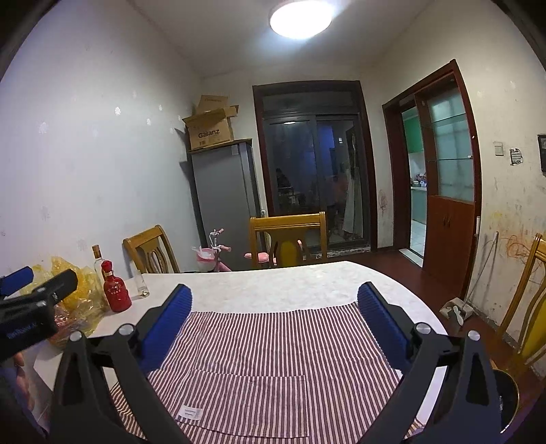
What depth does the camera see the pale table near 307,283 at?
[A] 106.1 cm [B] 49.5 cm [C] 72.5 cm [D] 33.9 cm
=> C
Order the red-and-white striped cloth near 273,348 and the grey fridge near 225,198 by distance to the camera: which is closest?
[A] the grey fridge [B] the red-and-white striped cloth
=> B
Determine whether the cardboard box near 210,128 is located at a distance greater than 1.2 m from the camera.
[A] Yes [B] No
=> A
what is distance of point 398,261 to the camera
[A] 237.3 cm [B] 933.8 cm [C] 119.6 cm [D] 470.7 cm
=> A
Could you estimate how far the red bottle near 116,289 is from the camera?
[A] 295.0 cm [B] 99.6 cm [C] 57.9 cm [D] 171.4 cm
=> C
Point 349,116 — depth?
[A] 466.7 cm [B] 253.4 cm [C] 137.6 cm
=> B
